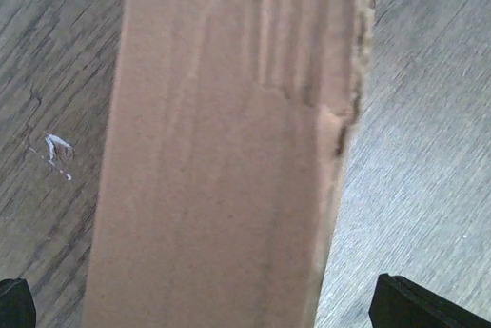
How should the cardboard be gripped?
Gently, by its long sides

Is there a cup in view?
No, there's no cup

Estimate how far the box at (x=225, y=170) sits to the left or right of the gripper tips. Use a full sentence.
In the left-right direction, the box at (x=225, y=170) is displaced from the claw by 0.004 metres to the right.

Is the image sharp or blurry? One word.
Blurry

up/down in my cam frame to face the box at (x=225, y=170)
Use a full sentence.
The gripper, to aim squarely at the box at (x=225, y=170), must move in the image up.

